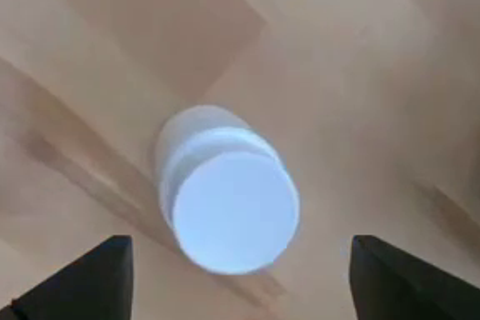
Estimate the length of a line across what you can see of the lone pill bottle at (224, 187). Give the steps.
True size ≈ 3.5 cm
Opposite edges: (166, 217), (280, 160)
Size in pixels = √((280 - 166)² + (217 - 160)²) = 127 px
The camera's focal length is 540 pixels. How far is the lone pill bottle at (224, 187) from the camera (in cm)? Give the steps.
Depth = focal length · true size / size in pixels = 540 · 3.5 / 127 = 14.9 cm
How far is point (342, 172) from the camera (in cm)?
22.6
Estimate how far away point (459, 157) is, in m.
0.23
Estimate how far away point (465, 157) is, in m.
0.23
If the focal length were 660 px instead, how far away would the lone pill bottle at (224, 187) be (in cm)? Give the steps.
Depth = focal length · true size / size in pixels = 660 · 3.5 / 127 = 18.2 cm
